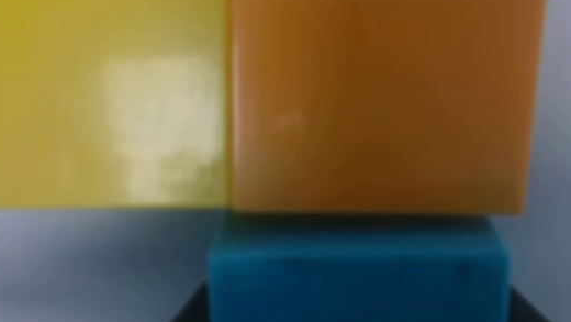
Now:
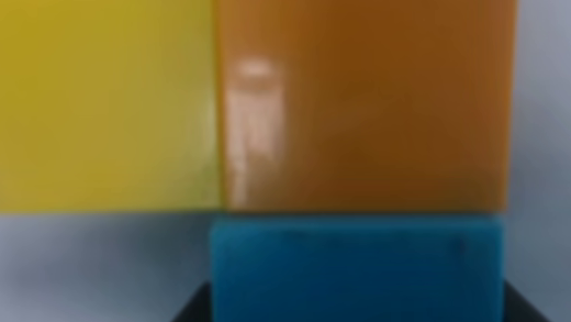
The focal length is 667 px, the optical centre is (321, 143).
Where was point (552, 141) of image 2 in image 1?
out of view
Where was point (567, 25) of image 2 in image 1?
out of view
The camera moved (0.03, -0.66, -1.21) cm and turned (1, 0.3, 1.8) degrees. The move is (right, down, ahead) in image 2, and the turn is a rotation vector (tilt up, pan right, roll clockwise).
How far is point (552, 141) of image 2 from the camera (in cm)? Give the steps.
Match in image 1: out of view, so can't triangulate
Depth: about 14.0 cm
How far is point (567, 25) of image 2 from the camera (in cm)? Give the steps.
Match in image 1: out of view, so can't triangulate
Depth: about 13.6 cm
